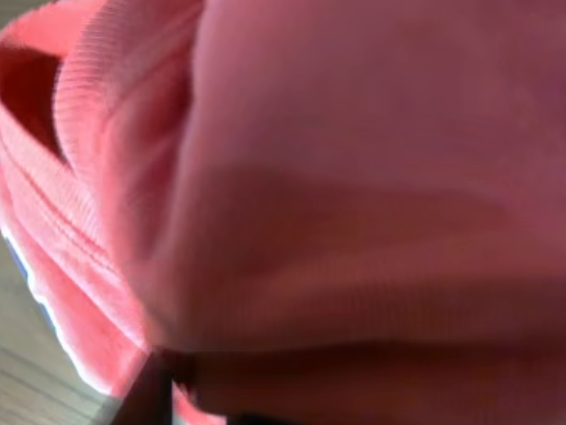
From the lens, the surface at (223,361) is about 8.1 cm away.
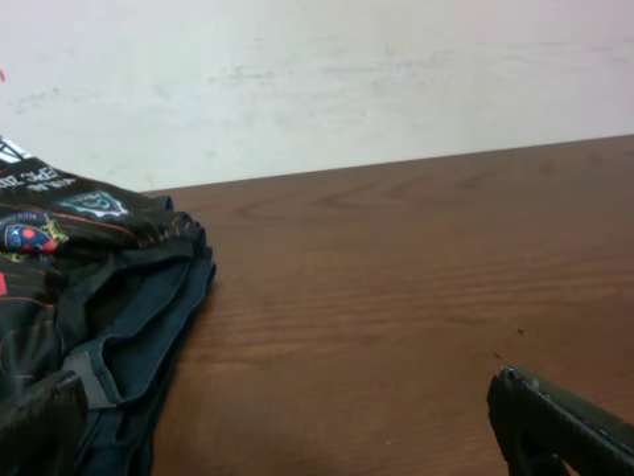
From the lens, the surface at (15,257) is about 24.9 cm away.
